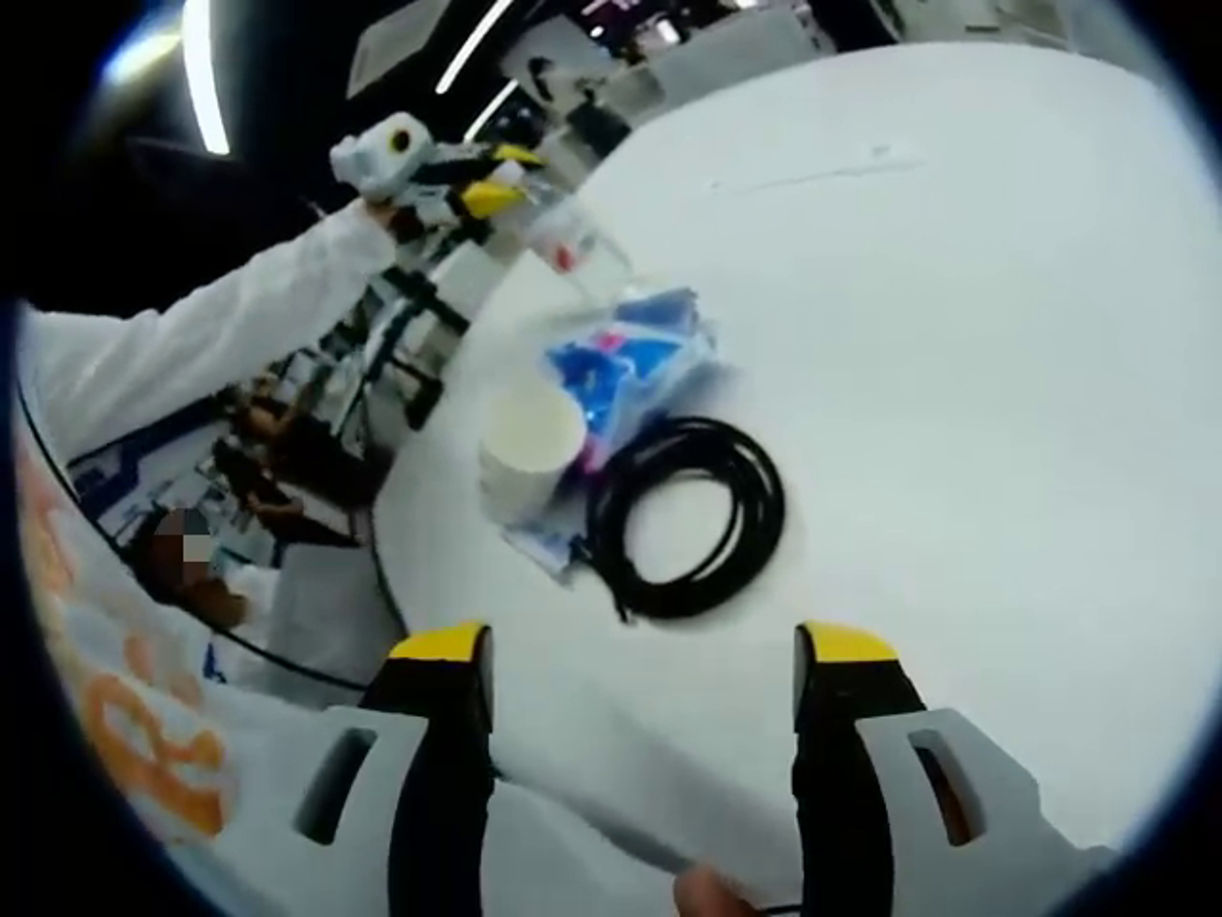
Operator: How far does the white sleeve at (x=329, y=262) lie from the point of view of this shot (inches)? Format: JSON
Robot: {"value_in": 11.9}
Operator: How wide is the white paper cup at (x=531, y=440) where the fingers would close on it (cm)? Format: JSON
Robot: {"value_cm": 5.7}
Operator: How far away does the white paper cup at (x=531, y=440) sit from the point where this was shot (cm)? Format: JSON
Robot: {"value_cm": 22.0}
